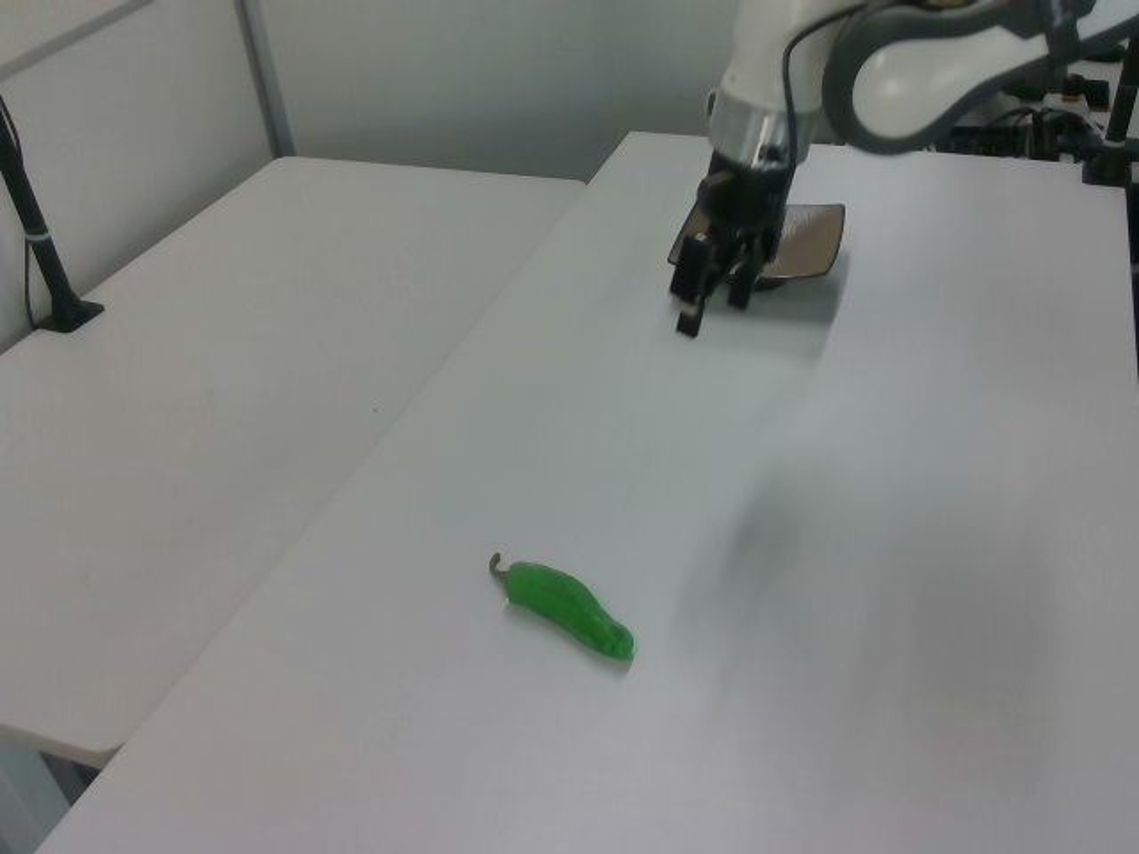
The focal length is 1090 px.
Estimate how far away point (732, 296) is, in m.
1.077
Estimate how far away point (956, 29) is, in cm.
76.4
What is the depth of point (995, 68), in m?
0.769
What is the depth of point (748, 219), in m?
0.950
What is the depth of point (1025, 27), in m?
0.755
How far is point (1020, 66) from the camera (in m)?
0.768
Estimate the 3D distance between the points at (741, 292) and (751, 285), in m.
0.014
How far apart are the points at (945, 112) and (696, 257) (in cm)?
24.2
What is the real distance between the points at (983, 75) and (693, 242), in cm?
27.1
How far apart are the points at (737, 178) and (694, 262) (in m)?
0.080
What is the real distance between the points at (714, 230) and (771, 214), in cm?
5.1
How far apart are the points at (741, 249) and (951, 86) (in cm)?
25.0
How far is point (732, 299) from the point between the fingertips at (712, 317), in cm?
4.3
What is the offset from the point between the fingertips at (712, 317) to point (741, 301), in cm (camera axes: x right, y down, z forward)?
3.1, -1.8, 2.4
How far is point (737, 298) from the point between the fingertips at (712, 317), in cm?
4.3
